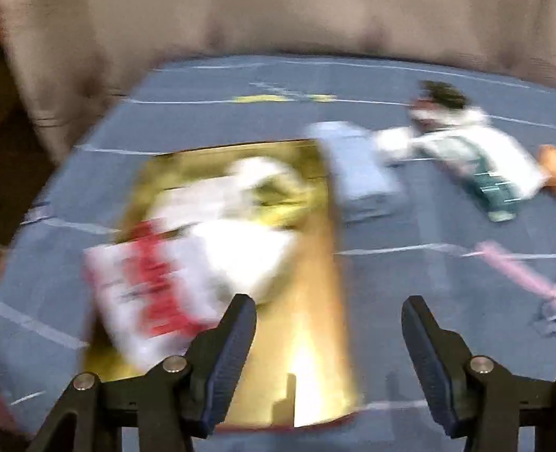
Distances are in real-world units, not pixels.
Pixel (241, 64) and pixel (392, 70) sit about 26.9 cm from each other.
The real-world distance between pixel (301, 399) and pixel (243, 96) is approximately 41.5 cm.
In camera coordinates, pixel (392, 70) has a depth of 47.0 cm.
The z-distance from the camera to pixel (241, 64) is 53.9 cm.
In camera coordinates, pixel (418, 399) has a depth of 17.6 cm.
